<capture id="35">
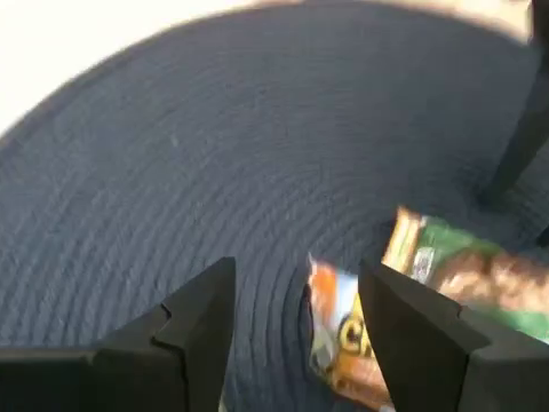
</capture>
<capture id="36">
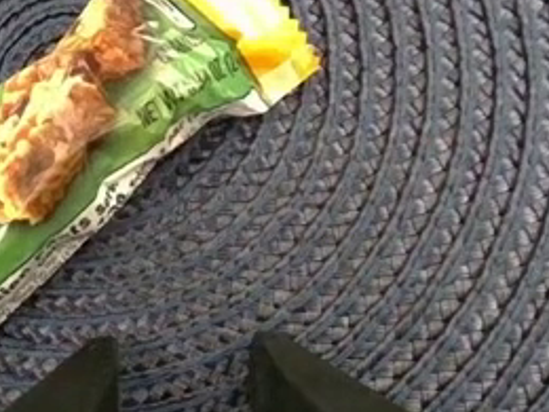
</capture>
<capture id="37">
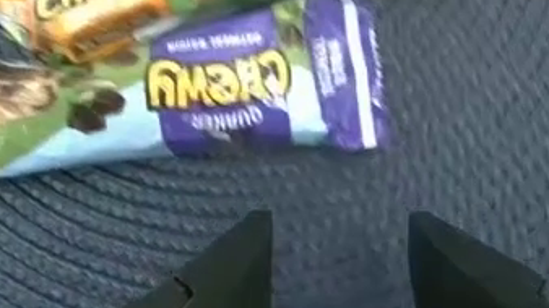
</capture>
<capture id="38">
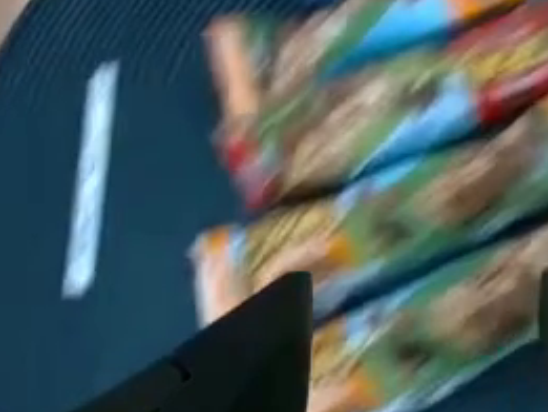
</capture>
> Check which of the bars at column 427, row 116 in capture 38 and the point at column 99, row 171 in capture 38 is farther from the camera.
The point at column 99, row 171 in capture 38.
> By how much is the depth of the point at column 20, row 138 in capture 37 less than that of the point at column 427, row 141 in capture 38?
8.5 cm.
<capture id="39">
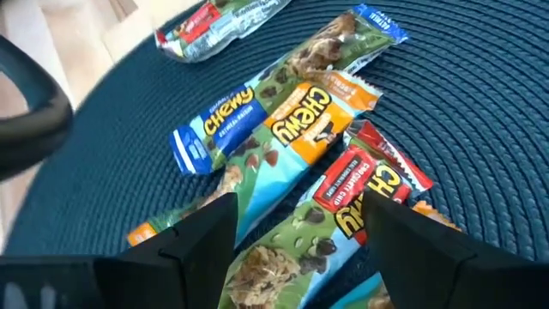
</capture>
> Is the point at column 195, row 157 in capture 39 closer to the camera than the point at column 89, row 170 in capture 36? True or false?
False.
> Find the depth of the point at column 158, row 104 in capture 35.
16.5 cm.
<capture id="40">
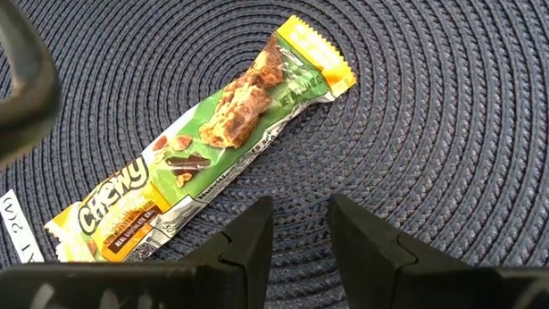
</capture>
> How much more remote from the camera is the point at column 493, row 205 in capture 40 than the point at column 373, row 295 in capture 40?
3.2 cm.
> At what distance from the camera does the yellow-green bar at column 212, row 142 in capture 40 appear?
11.3 cm.
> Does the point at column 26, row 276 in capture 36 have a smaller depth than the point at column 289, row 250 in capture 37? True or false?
True.
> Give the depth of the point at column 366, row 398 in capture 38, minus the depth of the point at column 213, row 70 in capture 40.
4.6 cm.
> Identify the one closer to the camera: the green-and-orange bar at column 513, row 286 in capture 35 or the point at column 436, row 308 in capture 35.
The point at column 436, row 308 in capture 35.
